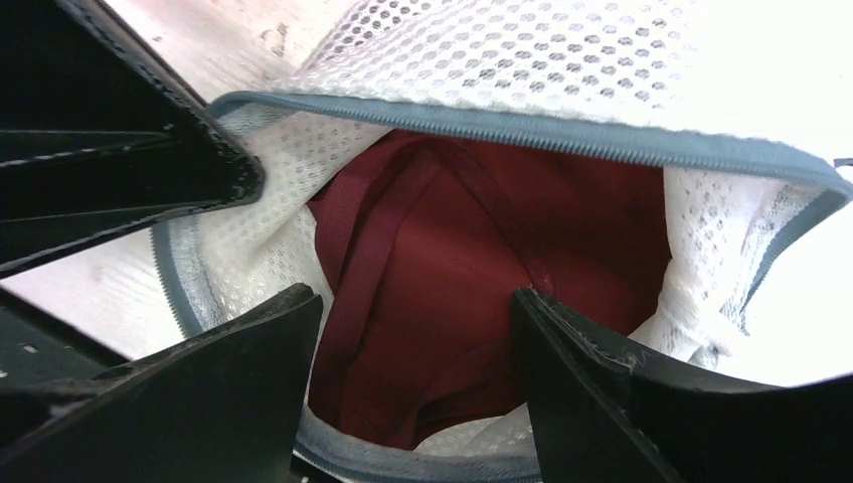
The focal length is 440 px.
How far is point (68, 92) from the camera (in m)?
0.086
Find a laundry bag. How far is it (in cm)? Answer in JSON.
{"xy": [563, 148], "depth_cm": 8.8}
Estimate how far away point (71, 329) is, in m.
0.176
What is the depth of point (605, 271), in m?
0.145
